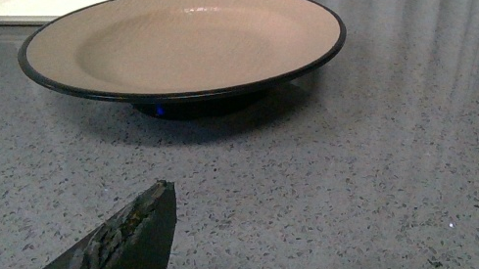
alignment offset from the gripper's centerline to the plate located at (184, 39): left by 10 cm, down by 5 cm
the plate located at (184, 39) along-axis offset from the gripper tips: 25 cm
